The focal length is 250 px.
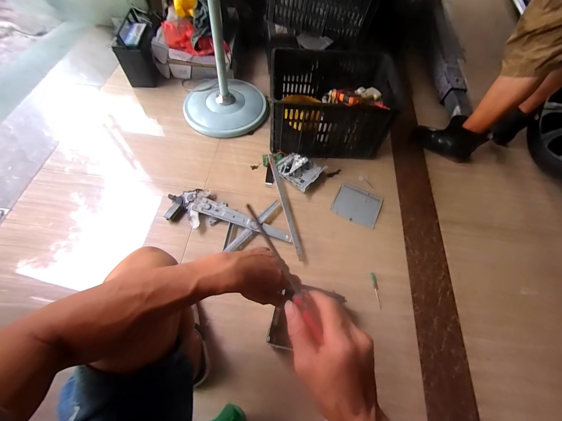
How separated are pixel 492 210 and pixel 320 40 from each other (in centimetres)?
120.5

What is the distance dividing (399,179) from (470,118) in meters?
0.358

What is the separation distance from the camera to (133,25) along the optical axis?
4.351ft

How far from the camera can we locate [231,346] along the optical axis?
757mm

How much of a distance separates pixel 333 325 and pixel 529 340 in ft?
3.222

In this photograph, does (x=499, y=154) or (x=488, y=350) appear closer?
(x=488, y=350)

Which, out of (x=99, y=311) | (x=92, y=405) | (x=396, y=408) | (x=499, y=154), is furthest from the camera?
(x=499, y=154)

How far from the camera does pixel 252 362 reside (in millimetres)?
754

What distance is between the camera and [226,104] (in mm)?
1239

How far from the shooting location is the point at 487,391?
0.753 metres

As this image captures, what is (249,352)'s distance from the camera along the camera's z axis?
0.764 meters

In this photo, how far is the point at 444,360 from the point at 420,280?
0.244 m

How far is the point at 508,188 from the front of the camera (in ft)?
4.026

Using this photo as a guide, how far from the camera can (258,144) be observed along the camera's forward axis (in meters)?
1.177

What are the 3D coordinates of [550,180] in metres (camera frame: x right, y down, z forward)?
(1.173, -0.132, 1.091)

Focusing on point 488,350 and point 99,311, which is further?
point 488,350

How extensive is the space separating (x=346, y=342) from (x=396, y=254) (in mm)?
783

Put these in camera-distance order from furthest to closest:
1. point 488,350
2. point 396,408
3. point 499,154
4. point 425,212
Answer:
point 499,154, point 425,212, point 488,350, point 396,408

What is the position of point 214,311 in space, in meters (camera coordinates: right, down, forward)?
(-0.211, 0.319, 0.796)

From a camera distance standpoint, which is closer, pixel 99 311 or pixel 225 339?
pixel 99 311

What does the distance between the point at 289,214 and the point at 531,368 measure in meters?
0.892

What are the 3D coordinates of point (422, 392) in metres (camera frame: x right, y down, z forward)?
(0.407, 0.523, 0.720)

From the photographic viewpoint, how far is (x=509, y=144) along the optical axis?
1.212 m
